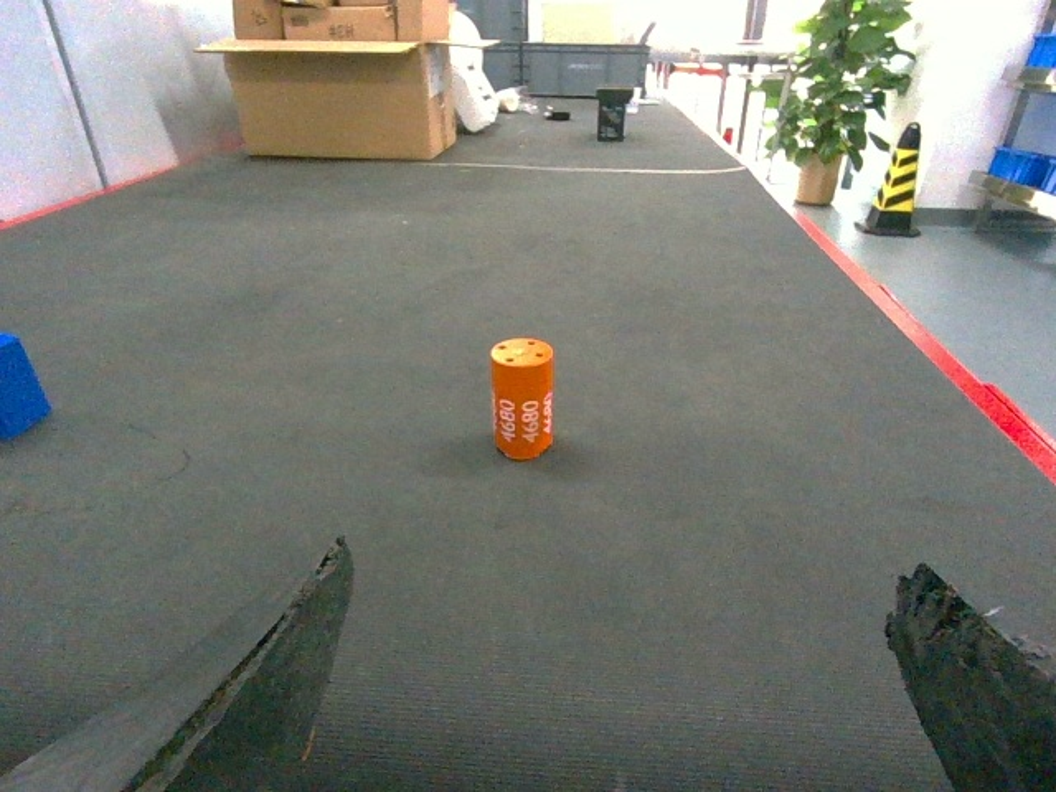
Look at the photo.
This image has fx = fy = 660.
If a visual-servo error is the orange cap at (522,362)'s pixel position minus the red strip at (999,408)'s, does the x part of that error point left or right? left
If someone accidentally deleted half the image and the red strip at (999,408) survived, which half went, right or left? left
